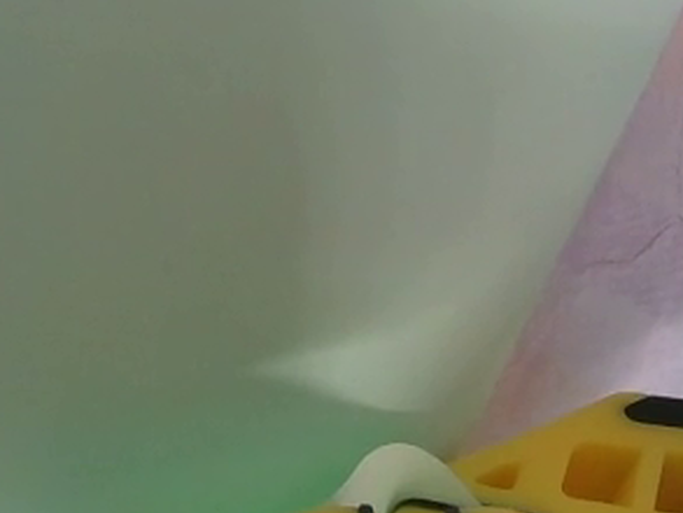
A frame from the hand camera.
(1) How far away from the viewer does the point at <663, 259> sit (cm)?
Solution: 17.6
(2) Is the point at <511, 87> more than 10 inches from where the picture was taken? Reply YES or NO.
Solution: NO
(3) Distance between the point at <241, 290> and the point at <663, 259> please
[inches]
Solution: 4.3
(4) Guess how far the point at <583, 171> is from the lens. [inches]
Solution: 5.3
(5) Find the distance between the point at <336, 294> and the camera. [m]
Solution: 0.105
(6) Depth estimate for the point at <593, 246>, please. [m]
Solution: 0.149
